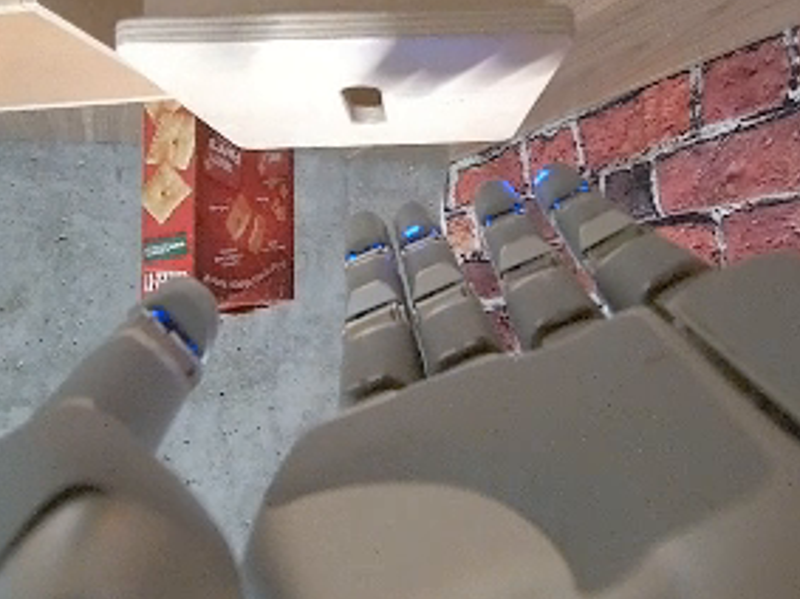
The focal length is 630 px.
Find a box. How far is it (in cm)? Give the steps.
Location: (219, 196)
Endpoints: (142, 207), (292, 207)
Apparent size = 292 − 142 = 150 px
Real size ≈ 12.4 cm
Distance = focal length × real size ÷ apparent size = 630 × 12.4 ÷ 150 = 52.1 cm
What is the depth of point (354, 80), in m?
0.254
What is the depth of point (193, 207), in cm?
48.5
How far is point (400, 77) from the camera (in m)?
0.253
